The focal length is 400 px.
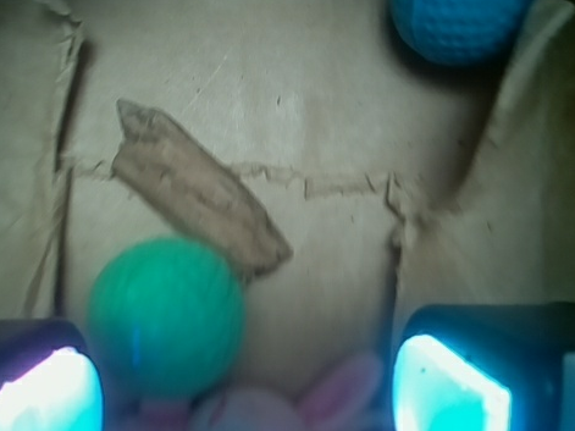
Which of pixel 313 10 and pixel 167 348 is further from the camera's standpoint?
pixel 313 10

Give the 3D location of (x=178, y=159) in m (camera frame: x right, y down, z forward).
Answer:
(-0.029, -0.015, 0.105)

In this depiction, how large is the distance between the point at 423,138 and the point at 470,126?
0.017 metres

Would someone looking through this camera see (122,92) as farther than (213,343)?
Yes

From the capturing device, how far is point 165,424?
0.099 m

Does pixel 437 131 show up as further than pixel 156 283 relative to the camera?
Yes

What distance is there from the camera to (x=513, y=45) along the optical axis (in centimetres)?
11.0

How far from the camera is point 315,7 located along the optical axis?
0.128 metres

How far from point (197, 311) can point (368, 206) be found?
6.8cm

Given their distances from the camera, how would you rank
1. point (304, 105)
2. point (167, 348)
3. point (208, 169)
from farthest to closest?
point (304, 105)
point (208, 169)
point (167, 348)

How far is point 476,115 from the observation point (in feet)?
0.450

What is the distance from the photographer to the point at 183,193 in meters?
0.106

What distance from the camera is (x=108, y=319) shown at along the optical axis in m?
0.083

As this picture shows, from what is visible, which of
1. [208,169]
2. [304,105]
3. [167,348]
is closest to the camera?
[167,348]

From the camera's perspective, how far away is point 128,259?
89 millimetres

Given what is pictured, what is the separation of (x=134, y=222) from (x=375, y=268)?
0.248ft

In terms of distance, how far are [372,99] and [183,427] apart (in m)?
0.110

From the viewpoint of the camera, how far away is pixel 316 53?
12.8cm

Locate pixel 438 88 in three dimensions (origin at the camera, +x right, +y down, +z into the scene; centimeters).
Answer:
(4.9, -4.1, 13.5)

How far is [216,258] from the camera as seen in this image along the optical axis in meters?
0.098

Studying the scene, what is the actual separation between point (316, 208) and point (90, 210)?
0.226ft

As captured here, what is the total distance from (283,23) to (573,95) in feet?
0.302

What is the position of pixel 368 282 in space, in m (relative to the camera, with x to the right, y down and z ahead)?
(0.025, 0.021, 0.131)
